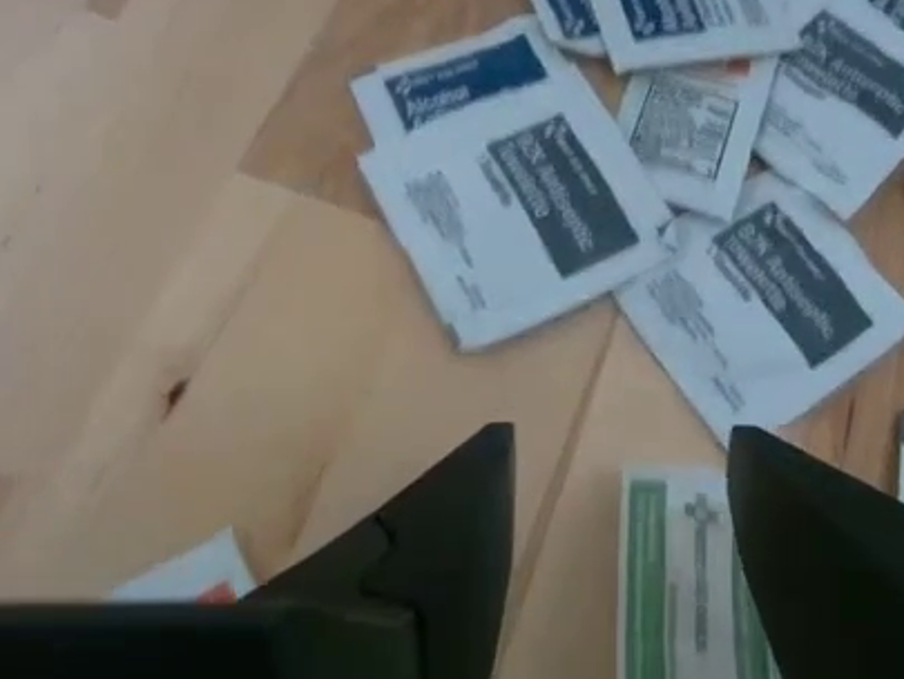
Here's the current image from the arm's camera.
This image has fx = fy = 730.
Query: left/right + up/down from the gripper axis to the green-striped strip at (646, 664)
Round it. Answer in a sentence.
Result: The gripper is lined up with the green-striped strip at (646, 664) once it moves 0 inches to the right and 2 inches down.
